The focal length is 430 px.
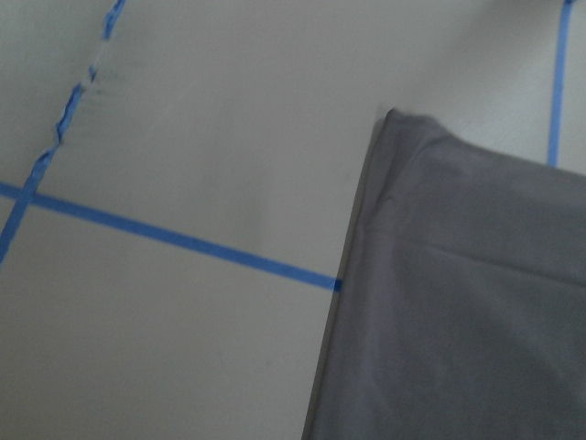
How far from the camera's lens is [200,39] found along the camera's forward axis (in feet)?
1.189

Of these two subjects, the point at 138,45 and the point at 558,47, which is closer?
the point at 138,45

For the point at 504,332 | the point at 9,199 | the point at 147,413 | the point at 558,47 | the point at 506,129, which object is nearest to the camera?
the point at 147,413

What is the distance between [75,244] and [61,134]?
8.8cm

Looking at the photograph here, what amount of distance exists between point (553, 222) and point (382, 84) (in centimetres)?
18.8

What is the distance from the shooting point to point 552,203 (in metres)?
0.366

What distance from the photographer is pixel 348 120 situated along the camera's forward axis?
1.187 feet

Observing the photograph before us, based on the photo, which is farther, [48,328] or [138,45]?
[138,45]

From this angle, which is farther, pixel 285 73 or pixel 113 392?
pixel 285 73

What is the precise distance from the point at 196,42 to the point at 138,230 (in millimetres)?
168

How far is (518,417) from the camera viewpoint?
0.315m

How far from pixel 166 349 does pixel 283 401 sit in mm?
90

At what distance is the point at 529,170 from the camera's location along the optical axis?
1.219 ft

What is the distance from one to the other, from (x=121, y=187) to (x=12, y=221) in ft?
0.258

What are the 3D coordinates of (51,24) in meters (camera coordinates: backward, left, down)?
(-0.348, 0.199, -0.163)

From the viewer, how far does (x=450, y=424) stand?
308 millimetres

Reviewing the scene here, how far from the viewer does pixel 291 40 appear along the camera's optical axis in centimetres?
37.4

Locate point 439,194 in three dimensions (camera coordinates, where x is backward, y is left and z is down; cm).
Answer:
(-35.5, -12.2, -2.3)

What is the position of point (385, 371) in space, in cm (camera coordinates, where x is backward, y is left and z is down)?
(-31.1, -6.8, 10.9)

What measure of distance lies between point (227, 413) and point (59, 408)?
0.363 feet

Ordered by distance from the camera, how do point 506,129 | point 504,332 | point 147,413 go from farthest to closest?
point 506,129, point 504,332, point 147,413

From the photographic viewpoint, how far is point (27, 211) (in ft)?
1.016

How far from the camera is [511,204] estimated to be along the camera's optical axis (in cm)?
36.1
